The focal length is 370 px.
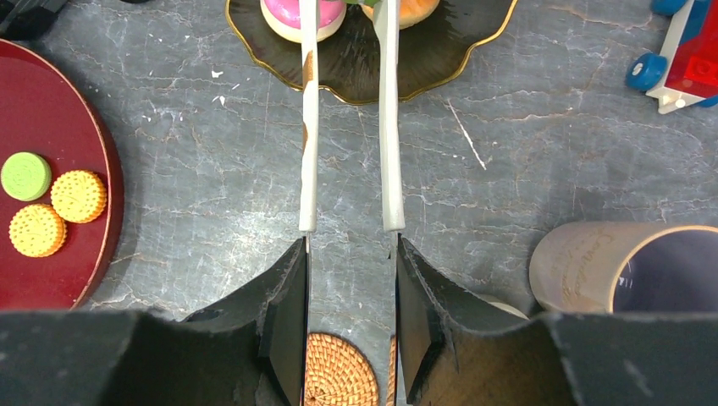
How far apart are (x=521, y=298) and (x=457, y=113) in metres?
0.165

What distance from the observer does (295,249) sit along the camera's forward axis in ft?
0.415

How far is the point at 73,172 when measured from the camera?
0.327 metres

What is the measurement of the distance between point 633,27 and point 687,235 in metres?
0.202

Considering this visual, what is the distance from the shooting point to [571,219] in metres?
0.304

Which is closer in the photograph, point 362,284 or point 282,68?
point 282,68

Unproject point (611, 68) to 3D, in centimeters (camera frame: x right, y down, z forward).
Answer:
(21.4, -11.4, 30.5)

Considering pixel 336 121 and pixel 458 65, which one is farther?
pixel 336 121

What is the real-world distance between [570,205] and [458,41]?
164 millimetres

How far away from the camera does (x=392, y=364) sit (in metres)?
0.307

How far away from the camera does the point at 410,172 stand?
0.316m

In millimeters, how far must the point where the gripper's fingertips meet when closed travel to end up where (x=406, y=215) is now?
172

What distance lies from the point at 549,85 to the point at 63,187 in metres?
0.437

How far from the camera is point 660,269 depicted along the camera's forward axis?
0.809 feet

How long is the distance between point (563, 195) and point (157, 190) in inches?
14.11

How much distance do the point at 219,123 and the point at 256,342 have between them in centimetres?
30.6

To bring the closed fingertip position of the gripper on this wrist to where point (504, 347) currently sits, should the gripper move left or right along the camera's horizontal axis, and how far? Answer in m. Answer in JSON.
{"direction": "right", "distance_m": 0.019}

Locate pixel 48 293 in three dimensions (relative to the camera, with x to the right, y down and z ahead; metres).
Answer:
(-0.287, 0.084, 0.337)

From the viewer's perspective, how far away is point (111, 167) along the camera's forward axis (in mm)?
317

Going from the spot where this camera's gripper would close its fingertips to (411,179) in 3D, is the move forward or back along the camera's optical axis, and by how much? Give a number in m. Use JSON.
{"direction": "forward", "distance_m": 0.166}

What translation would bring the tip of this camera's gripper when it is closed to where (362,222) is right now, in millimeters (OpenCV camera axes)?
(6, -1, 169)

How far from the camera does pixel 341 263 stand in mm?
319

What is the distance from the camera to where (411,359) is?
0.096 meters

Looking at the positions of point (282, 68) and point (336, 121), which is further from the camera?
point (336, 121)

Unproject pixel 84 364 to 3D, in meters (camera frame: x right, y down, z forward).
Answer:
(-0.024, 0.014, 0.032)
